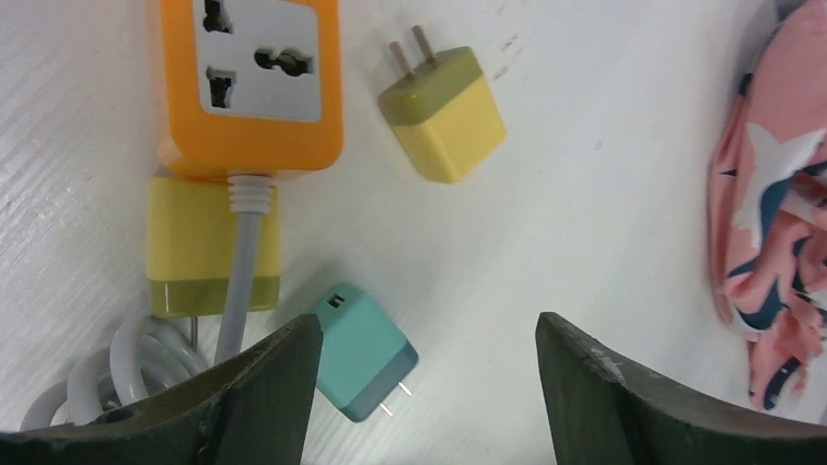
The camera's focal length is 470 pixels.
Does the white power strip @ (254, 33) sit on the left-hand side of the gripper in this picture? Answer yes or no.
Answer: yes
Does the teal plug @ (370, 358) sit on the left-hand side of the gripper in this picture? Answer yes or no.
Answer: yes
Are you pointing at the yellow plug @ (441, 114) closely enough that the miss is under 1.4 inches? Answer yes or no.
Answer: yes
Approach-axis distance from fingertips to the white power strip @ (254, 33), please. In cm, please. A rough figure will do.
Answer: That'd be 5 centimeters.
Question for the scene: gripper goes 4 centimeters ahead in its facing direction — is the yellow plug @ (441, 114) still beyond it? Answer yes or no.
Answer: yes
